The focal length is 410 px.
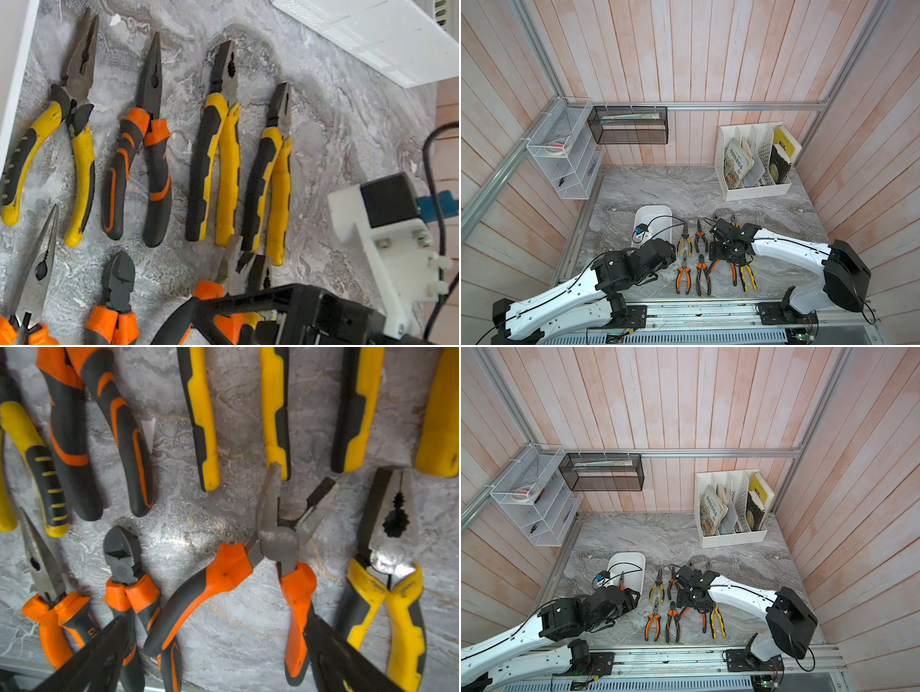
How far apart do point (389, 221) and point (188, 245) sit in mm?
149

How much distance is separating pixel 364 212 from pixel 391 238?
2.0cm

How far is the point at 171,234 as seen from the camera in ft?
1.139

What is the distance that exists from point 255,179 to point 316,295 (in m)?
0.192

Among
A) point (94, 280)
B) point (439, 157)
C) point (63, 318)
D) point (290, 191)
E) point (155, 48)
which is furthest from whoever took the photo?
point (439, 157)

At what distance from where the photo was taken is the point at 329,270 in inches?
20.71

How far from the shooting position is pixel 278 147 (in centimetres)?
43.8

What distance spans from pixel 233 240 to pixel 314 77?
0.225m

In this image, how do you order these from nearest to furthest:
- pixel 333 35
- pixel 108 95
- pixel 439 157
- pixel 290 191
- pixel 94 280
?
1. pixel 94 280
2. pixel 108 95
3. pixel 290 191
4. pixel 333 35
5. pixel 439 157

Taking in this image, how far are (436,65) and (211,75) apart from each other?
1.159 feet

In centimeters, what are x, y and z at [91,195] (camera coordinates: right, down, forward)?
(-9.4, 1.5, 27.2)

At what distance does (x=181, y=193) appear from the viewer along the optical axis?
359 mm

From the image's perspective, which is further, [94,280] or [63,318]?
[94,280]

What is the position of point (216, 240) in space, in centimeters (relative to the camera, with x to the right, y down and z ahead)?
(-1.4, 5.7, 38.0)

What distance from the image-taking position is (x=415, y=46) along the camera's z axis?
22.75 inches

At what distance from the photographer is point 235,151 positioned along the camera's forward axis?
0.390 m

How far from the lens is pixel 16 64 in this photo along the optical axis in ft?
0.622

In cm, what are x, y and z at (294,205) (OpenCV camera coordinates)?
(6.2, 3.5, 48.5)

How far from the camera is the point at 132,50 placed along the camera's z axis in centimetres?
33.0

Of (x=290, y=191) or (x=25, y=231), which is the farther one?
(x=290, y=191)

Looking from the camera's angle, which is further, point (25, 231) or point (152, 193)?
point (152, 193)

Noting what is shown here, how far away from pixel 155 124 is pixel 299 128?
0.219 metres

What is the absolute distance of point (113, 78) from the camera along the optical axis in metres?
0.313
